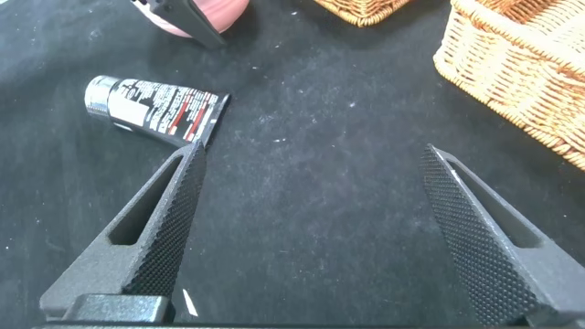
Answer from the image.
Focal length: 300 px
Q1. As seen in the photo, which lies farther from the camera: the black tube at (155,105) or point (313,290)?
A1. The black tube at (155,105) is deeper.

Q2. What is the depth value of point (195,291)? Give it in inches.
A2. Roughly 8.7 inches.

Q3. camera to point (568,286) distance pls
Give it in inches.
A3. It's roughly 2.8 inches from the lens.

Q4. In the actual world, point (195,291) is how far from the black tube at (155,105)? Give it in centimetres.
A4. approx 17.5 centimetres

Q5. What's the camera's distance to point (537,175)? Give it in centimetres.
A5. 20.6 centimetres from the camera.

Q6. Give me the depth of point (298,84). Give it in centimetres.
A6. I'd estimate 29.5 centimetres.

